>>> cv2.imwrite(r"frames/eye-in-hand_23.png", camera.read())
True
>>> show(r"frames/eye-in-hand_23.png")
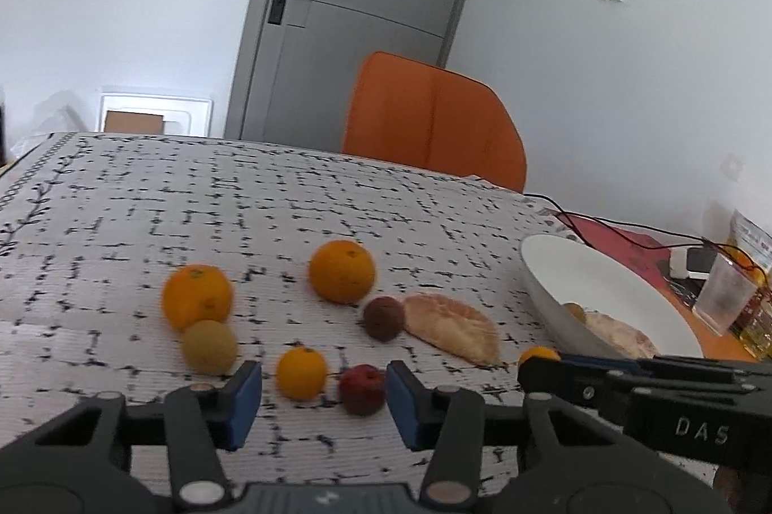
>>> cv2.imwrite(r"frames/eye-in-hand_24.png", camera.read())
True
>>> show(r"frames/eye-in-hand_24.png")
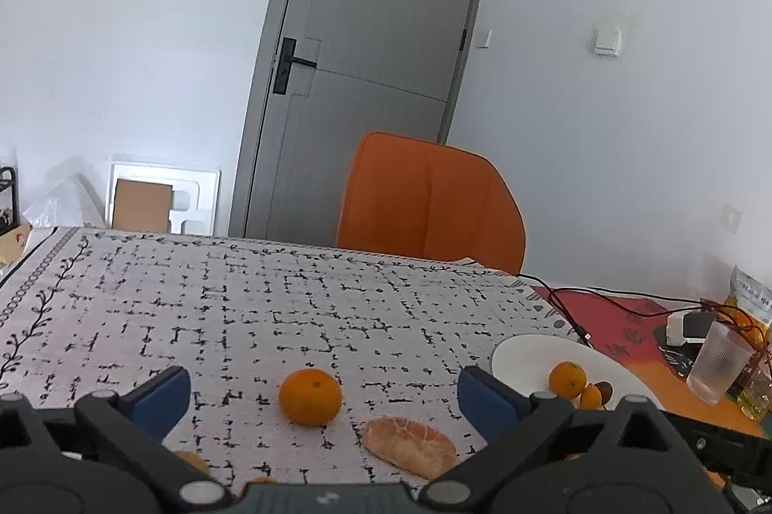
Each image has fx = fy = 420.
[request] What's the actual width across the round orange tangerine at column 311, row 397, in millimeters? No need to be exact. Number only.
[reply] 44
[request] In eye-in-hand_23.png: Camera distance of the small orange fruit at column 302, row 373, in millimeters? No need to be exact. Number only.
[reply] 186
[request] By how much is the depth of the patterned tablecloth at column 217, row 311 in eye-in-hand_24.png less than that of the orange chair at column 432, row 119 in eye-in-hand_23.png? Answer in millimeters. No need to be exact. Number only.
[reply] 461
